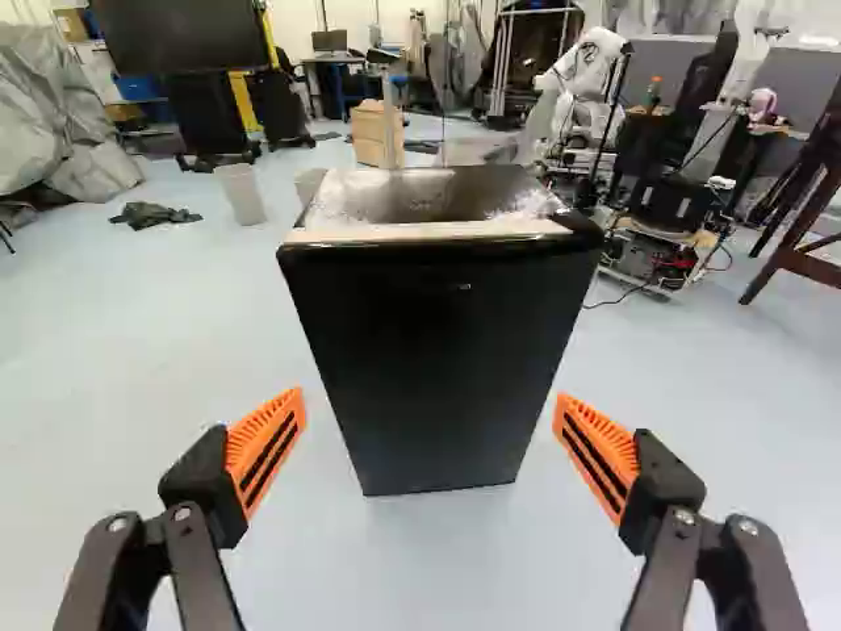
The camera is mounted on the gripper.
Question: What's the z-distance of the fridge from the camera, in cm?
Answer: Looks like 57.1 cm.

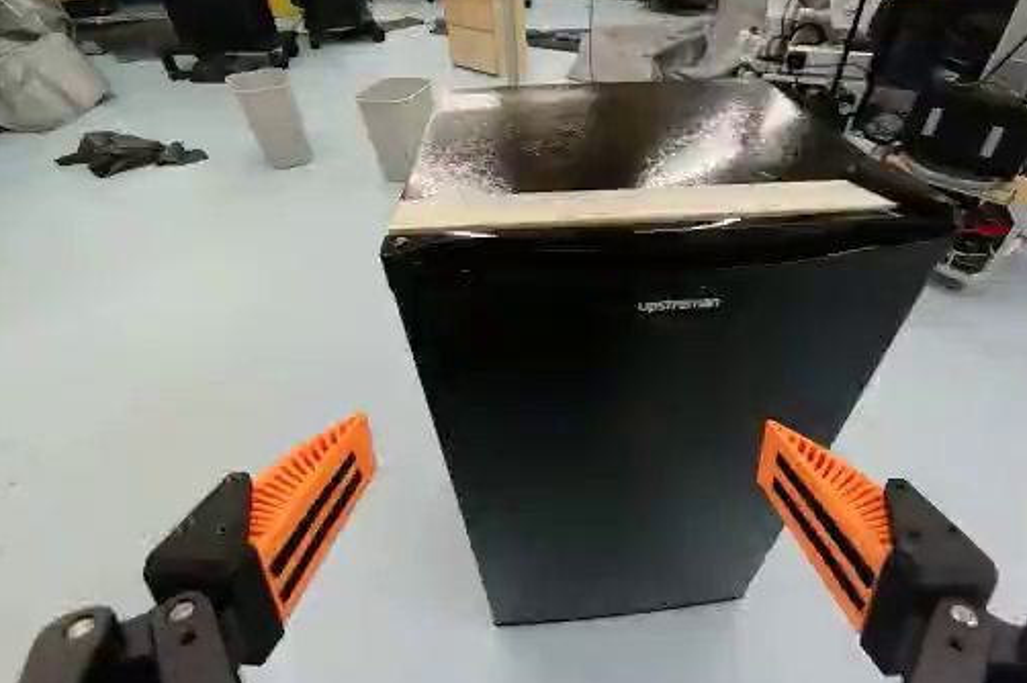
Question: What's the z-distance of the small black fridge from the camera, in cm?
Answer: Looks like 51.1 cm.

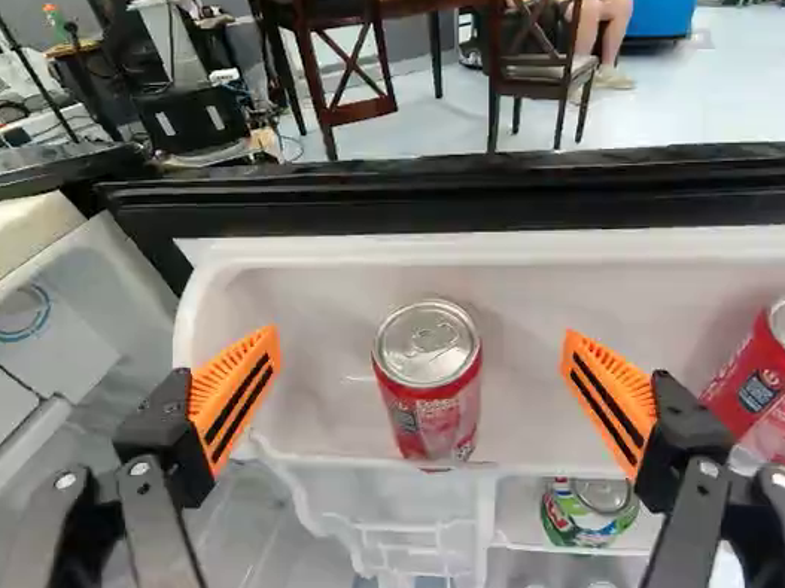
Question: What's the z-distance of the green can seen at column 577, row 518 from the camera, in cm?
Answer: Looks like 27.6 cm.

